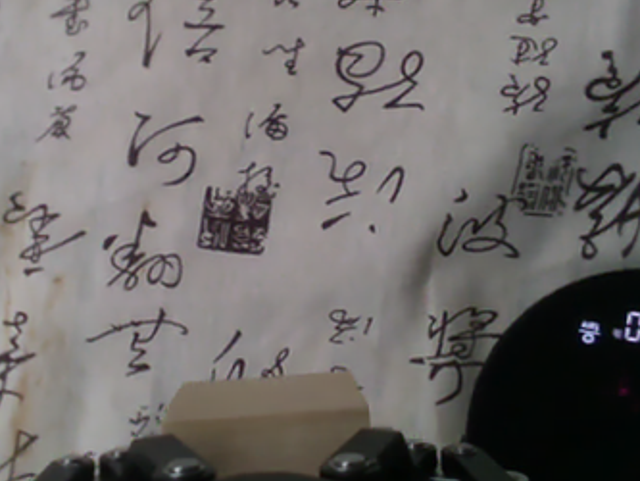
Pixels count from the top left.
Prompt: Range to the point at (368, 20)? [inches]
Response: ~15.3 inches.

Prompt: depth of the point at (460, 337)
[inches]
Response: ~15.4 inches.

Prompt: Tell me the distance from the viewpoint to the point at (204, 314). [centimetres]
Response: ~39.4 centimetres.

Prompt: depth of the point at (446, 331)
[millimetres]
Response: ~391 millimetres.

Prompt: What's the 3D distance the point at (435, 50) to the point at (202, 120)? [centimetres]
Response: ~10.9 centimetres.

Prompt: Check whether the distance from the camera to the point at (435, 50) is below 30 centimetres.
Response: No.

